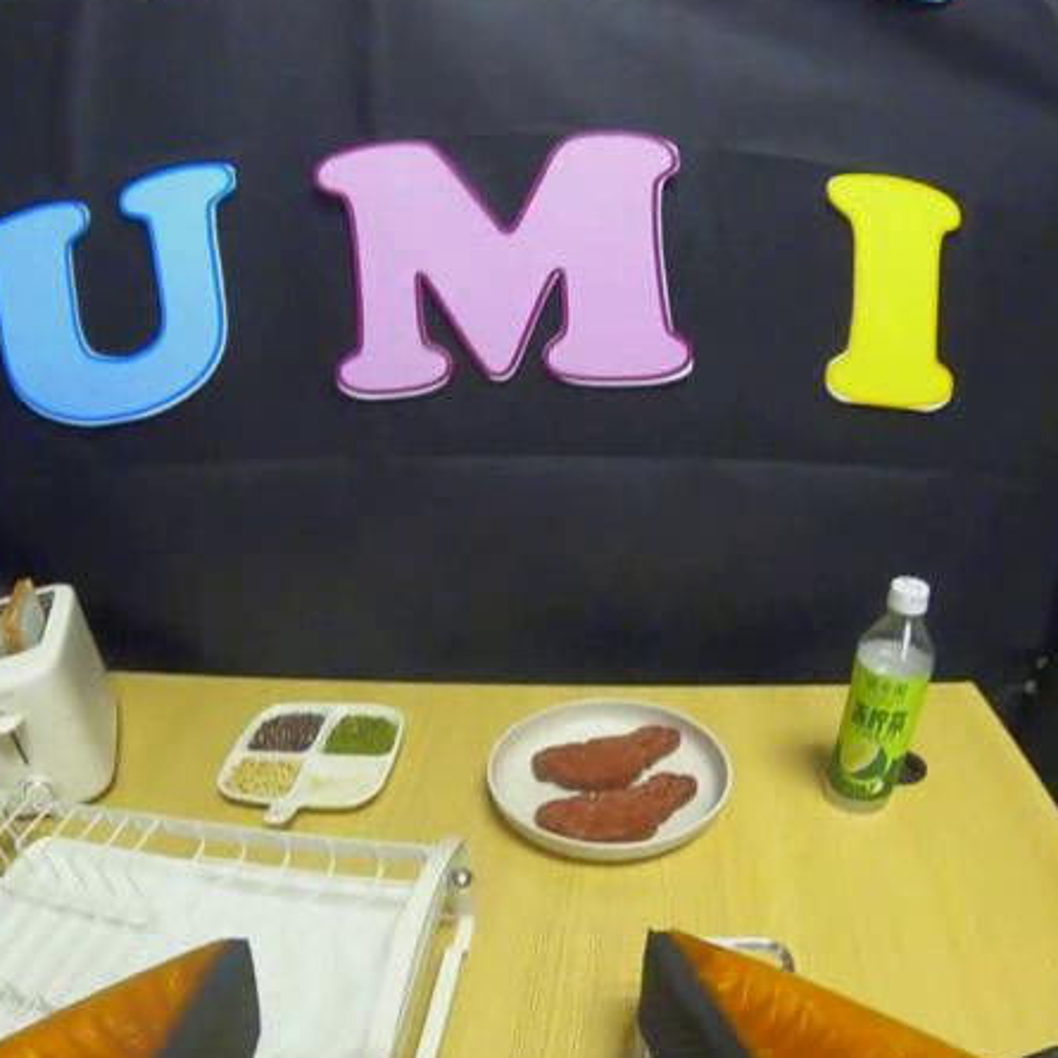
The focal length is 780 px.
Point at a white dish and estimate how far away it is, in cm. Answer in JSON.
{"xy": [576, 721], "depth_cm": 71.2}
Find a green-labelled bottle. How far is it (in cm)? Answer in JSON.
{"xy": [892, 655], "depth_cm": 50.8}
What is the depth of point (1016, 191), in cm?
54.5
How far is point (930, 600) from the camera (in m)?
0.81
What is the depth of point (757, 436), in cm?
73.4
